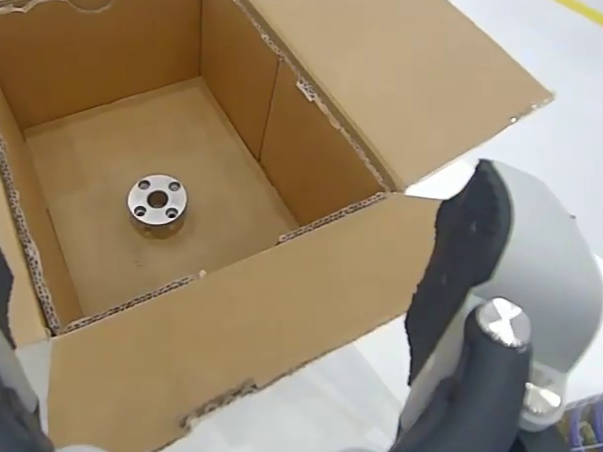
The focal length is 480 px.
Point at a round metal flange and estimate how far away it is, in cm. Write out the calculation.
Location: (158, 197)
Edge pixels: (157, 174), (157, 236)
Span in the image = 236 - 174 = 62 px
Physical span ≈ 6.0 cm
Depth = focal length · physical span / span in the image = 480 · 6.0 / 62 = 46.5 cm
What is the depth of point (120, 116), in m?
0.537
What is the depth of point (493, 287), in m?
0.081
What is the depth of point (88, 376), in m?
0.191
